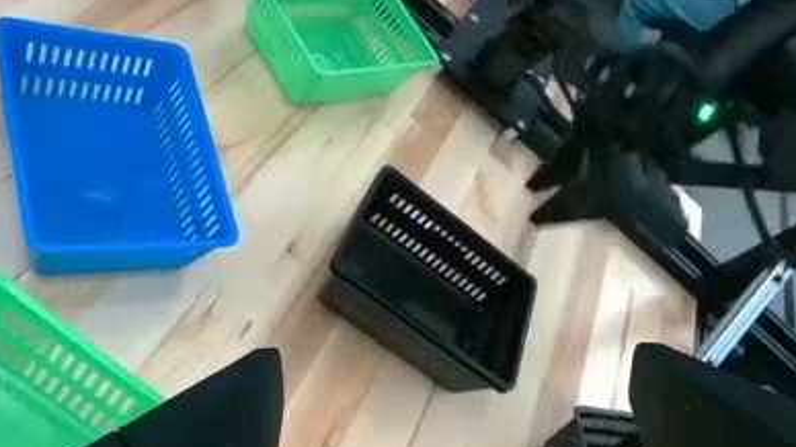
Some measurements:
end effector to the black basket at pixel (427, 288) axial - 41 centimetres
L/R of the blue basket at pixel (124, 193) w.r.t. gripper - left
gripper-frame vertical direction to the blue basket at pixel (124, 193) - down
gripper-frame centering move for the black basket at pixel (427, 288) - 1 centimetre right, 15 centimetres down
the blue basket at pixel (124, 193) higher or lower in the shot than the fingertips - higher
